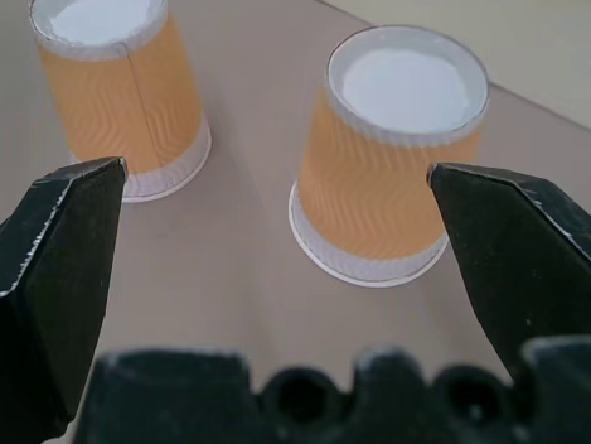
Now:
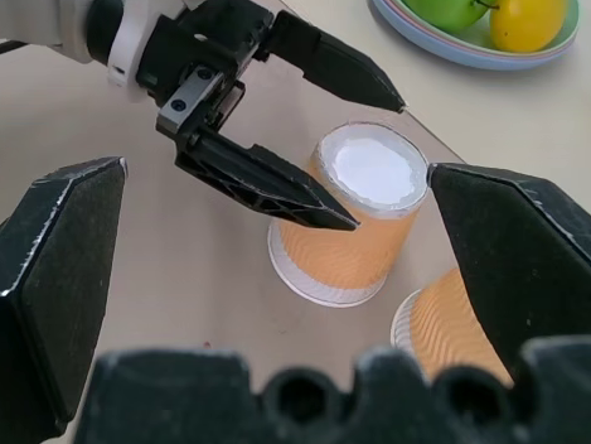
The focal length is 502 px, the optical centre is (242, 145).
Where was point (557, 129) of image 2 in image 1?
out of view
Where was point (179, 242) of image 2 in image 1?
[47, 171]
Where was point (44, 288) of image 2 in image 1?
on the gripper
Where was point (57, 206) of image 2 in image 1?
on the gripper
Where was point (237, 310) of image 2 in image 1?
hidden
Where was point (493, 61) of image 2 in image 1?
out of view
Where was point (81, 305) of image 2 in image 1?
on the gripper
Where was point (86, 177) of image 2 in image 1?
on the gripper
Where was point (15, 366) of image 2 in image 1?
on the gripper
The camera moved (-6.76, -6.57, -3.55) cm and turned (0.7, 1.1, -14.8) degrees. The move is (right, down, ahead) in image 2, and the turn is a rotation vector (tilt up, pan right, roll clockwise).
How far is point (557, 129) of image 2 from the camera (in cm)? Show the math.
Same point in image 1: out of view, so can't triangulate
Depth ~ 39.1 cm
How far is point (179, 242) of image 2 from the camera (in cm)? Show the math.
Same point in image 1: (47, 171)
Lens distortion: small
With the camera's turn undone = (47, 171) rotated by (-0.7, -1.1, 14.8) degrees = (35, 125)
Disparity in x = 35 - 179 = -144 px
Pixels from centre = 35 - 242 = -207 px
Depth = (focal length * move right - pixels from centre * move ahead) / disparity = (502 * (-6.76) - (-207) * (-3.55)) / (-144) = (-3393.52 - 734.85) / (-144) = -4128.37 / (-144) = 28.7 cm
